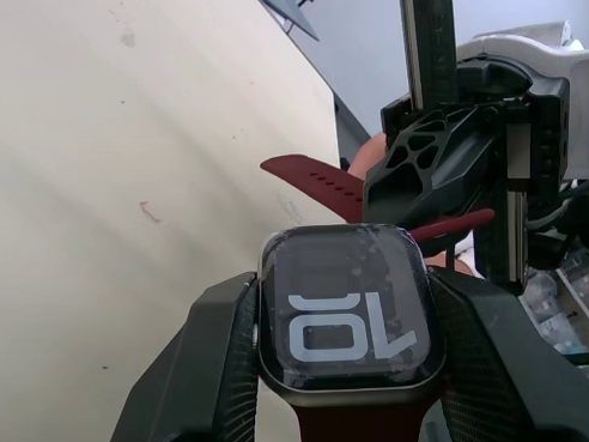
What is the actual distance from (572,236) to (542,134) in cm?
22.0

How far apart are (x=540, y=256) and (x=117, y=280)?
0.298 m

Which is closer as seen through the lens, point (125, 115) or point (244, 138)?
point (125, 115)

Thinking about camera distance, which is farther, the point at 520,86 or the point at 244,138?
the point at 244,138

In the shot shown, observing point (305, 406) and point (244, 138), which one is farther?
point (244, 138)

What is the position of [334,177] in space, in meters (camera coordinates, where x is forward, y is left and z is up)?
(0.160, -0.014, 0.015)

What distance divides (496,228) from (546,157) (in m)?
0.031

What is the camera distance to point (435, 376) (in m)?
0.078

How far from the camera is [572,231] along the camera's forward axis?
329mm

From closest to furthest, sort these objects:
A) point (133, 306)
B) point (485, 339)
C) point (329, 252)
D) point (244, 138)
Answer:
1. point (485, 339)
2. point (329, 252)
3. point (133, 306)
4. point (244, 138)

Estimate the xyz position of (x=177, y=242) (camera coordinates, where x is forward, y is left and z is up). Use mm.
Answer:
(185, 46, -9)

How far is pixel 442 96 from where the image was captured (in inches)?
6.29

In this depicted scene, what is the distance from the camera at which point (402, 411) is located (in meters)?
0.081

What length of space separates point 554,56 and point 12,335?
0.611 ft

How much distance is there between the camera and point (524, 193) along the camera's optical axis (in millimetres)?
159

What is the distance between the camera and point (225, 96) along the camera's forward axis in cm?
29.9

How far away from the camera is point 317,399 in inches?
3.08

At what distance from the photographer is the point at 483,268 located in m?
0.181

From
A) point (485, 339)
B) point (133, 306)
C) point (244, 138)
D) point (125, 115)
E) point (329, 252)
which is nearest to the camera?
point (485, 339)

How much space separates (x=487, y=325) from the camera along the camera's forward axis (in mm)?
69

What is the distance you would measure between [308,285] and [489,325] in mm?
35

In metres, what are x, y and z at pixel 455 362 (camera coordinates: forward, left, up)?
(0.079, -0.028, -0.024)
